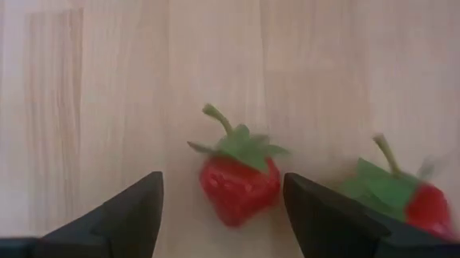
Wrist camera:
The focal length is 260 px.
Prompt: How far off is the strawberry @ (x=240, y=173) from the hand's fingertips? Give it in meters.
Response: 0.009 metres

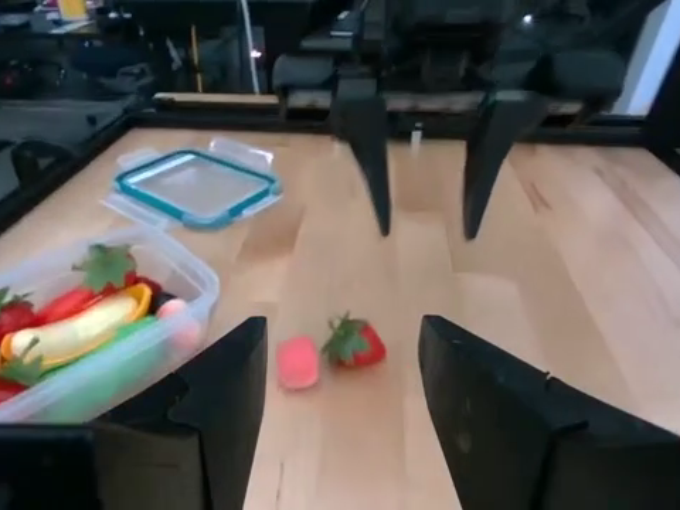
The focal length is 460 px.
Prompt: How far off is the strawberry @ (x=354, y=347) from the hand's fingertips? Give it in meters.
Response: 0.185 metres

